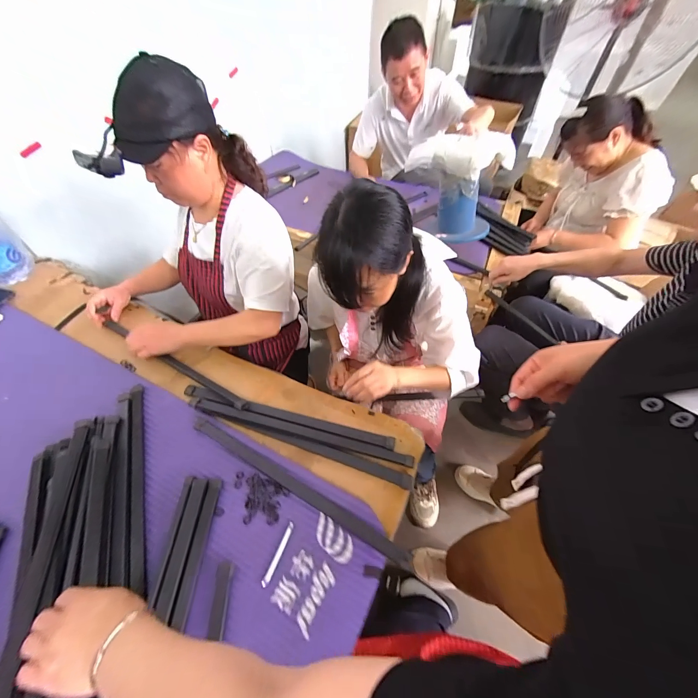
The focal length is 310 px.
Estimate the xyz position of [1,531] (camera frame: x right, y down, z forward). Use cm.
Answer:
(-57.9, 30.4, 51.0)

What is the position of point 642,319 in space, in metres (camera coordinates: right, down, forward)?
(0.780, -0.079, 0.814)

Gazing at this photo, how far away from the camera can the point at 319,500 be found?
0.519 metres

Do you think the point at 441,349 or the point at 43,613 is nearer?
the point at 43,613

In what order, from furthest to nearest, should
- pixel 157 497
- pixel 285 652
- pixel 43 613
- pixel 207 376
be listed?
pixel 207 376 → pixel 157 497 → pixel 285 652 → pixel 43 613

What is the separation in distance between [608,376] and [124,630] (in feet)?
1.601

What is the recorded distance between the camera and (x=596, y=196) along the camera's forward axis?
119.2cm

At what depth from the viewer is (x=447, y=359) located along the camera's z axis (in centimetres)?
67.8

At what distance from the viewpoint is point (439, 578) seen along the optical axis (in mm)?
926

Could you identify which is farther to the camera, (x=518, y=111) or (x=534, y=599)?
(x=518, y=111)

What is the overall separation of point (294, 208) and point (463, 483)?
1348 millimetres

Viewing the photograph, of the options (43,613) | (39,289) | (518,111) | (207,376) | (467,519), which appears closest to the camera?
(43,613)

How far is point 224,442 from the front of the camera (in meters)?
0.584

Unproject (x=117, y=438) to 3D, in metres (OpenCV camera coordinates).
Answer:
(-0.439, 0.170, 0.579)

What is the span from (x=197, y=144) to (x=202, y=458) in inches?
24.76

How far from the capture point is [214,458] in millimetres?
576

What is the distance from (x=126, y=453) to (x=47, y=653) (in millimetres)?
331

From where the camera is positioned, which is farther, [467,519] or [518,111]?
[518,111]

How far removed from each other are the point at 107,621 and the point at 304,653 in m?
0.242

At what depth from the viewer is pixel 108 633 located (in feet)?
0.948

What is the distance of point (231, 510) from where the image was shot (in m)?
0.520

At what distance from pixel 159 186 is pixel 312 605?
82.8cm

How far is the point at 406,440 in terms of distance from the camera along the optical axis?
0.585 m
